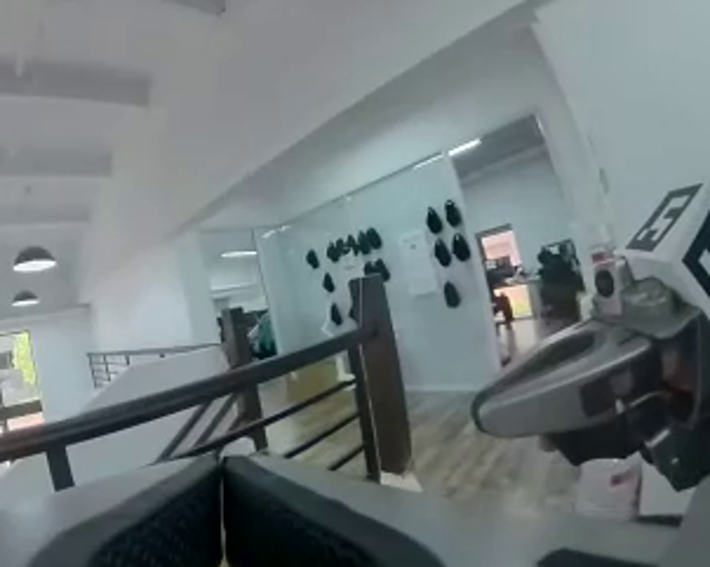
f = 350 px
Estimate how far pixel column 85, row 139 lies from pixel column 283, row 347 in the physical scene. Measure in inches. About 147 in apart.
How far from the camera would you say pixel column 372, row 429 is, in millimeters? Pixel column 372, row 429 sits about 1826 mm away.
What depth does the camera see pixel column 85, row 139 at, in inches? About 128 in.
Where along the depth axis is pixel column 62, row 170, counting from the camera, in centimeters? Its depth is about 331 cm.
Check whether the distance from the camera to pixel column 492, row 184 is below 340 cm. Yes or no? no
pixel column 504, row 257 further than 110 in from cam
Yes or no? yes
